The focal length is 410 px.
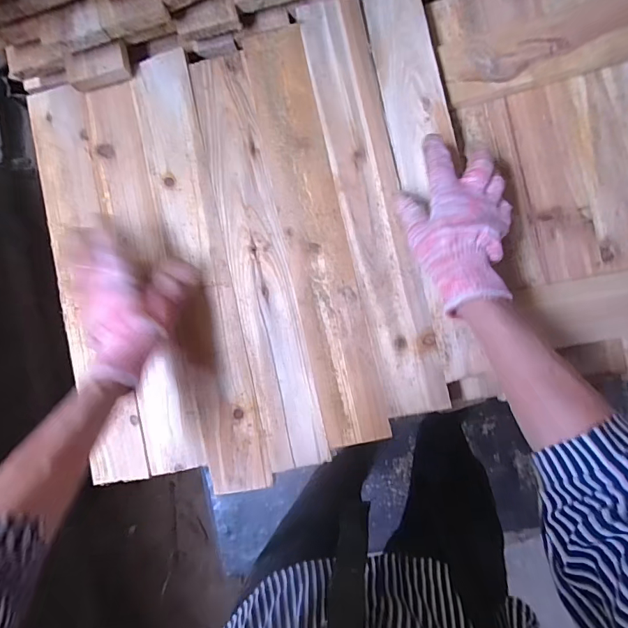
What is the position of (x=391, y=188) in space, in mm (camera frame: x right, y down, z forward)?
(90, -144, 468)

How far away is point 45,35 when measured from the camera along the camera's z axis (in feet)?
1.482

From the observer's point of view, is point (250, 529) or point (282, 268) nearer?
point (282, 268)

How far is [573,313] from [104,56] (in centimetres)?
63.5

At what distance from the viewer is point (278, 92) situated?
1.594ft

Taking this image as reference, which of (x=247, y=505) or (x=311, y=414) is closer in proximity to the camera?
(x=311, y=414)

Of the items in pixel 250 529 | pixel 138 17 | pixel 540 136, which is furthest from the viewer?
pixel 250 529

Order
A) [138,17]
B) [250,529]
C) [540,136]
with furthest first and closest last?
[250,529] → [540,136] → [138,17]

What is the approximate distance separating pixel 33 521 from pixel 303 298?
0.310 metres

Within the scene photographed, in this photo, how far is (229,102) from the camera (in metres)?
0.493

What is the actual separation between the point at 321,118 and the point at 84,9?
282 mm

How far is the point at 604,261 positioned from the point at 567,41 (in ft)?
0.852

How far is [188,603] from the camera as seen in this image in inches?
78.04

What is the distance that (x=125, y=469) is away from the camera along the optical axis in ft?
1.599

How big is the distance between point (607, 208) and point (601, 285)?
0.300 ft

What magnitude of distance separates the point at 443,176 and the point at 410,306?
142 mm

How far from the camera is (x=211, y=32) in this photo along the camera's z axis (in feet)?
1.595

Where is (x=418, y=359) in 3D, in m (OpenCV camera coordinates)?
(0.117, 0.051, 0.458)

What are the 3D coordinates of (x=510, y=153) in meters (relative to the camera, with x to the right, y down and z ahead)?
(0.239, -0.196, 0.496)

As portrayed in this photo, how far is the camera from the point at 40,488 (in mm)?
303

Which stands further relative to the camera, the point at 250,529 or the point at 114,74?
the point at 250,529

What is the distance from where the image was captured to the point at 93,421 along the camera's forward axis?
36.1cm

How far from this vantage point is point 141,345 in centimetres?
40.2
